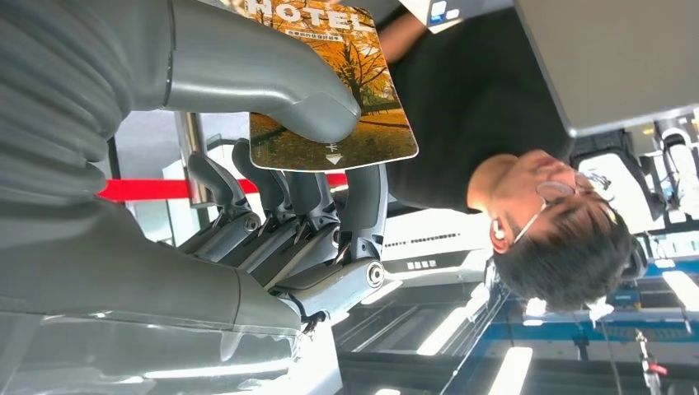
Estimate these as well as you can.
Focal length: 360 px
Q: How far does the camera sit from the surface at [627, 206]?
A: about 1.65 metres
